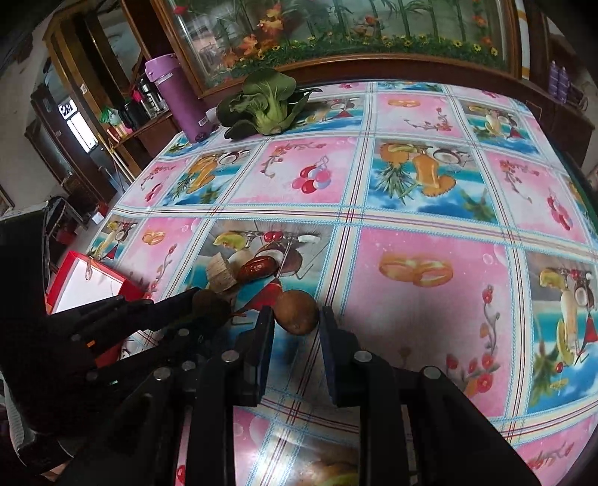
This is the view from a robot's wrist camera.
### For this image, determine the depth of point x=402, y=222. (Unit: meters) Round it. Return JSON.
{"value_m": 0.17}

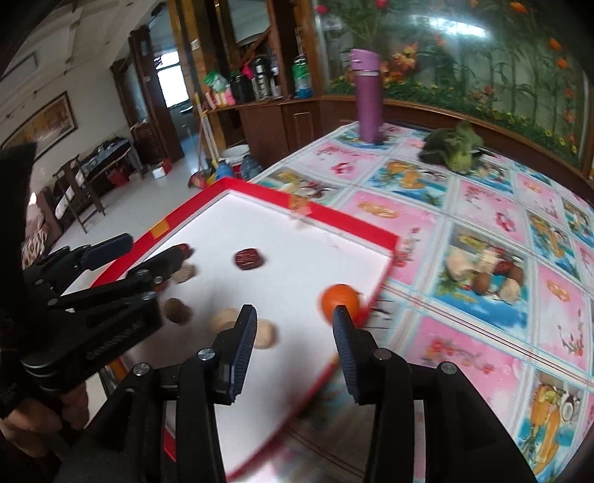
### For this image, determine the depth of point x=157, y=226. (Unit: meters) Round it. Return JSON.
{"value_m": 0.26}

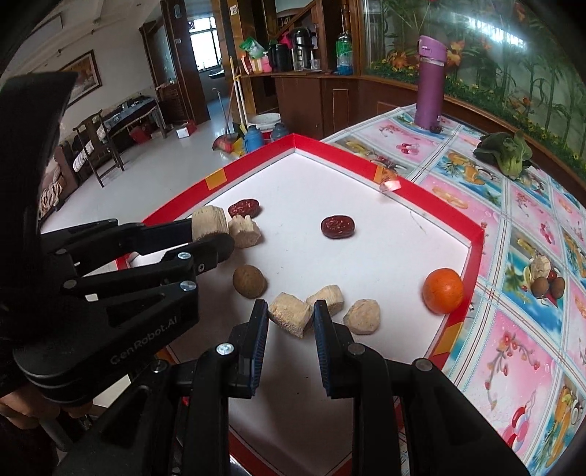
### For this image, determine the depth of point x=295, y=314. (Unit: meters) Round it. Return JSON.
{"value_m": 0.11}

